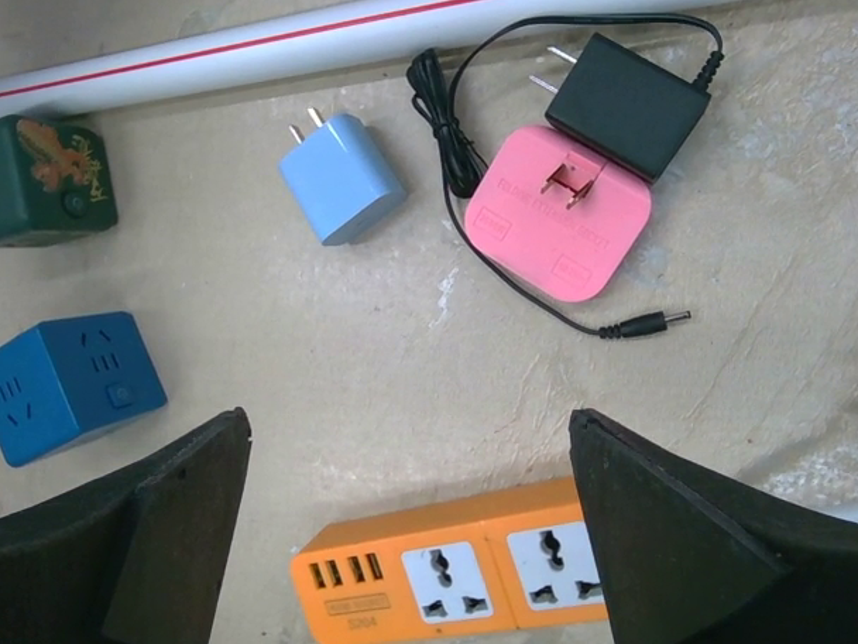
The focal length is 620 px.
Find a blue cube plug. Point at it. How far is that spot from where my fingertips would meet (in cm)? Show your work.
Where the fingertips would meet: at (410, 427), depth ≈ 14.8 cm
Blue cube plug: at (68, 380), depth ≈ 29.5 cm
Forward = object depth - fingertip depth = 29.5 - 14.8 = 14.7 cm
Right of the fingertips ≈ -16.7 cm
Down from the fingertips ≈ 0.4 cm
Distance = √(forward² + right² + down²) = √(14.7² + (-16.7)² + 0.4²) = 22.3 cm
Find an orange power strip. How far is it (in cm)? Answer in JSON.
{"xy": [470, 565], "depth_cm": 25.7}
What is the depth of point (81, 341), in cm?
31.0
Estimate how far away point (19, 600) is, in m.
0.06
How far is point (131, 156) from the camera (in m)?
0.34
